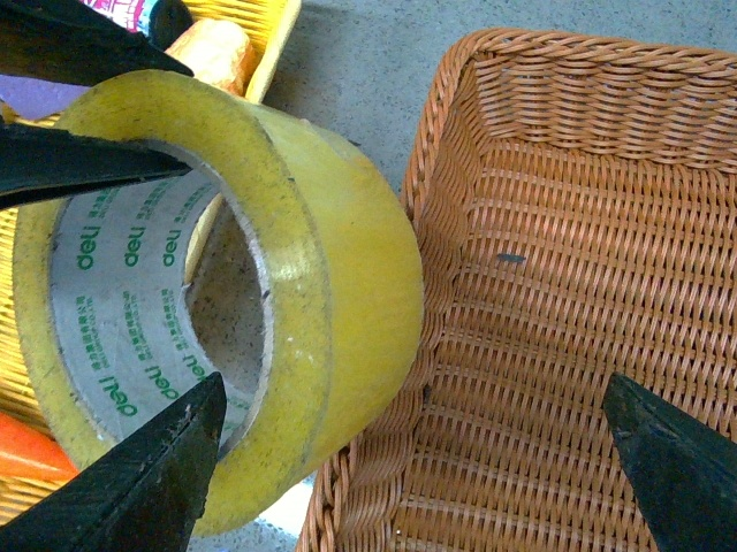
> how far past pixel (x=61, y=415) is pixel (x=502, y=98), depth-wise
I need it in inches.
5.9 in
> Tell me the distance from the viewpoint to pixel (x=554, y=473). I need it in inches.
9.2 in
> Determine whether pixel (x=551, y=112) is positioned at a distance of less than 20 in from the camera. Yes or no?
Yes
